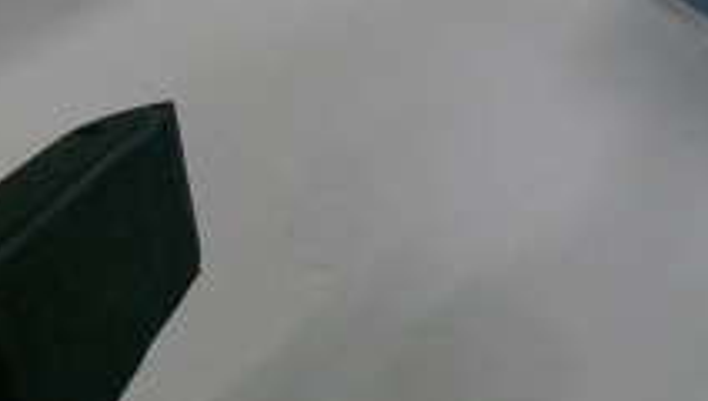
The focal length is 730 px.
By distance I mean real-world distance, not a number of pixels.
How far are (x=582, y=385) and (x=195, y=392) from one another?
0.069 metres

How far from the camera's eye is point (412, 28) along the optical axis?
0.166 meters

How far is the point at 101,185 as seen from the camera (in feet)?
0.267

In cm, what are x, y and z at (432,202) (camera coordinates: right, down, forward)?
(1.6, 0.0, 14.6)

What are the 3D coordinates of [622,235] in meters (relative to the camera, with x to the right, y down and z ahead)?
(0.054, 0.007, 0.139)

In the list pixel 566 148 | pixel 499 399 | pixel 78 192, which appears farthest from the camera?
pixel 566 148

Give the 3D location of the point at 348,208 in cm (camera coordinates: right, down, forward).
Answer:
(0.0, 0.2, 14.7)

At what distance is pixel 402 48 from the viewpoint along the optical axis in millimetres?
164

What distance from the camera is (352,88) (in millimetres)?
160

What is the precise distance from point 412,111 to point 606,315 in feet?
0.192

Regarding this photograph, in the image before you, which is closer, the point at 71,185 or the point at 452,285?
the point at 71,185

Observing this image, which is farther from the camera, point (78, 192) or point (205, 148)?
point (205, 148)

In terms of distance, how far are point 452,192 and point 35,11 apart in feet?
0.346

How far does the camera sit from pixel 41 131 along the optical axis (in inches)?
6.36

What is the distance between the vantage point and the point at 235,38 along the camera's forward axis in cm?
16.8

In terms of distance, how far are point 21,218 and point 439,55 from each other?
10.8 centimetres

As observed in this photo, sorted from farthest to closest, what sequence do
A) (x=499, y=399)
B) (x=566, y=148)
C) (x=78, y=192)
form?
1. (x=566, y=148)
2. (x=499, y=399)
3. (x=78, y=192)

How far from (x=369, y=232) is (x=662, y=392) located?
6.2 centimetres

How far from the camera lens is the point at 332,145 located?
0.154 meters

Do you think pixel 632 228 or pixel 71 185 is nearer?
pixel 71 185

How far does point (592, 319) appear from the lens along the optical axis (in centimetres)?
13.3

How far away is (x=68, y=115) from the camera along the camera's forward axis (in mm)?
163
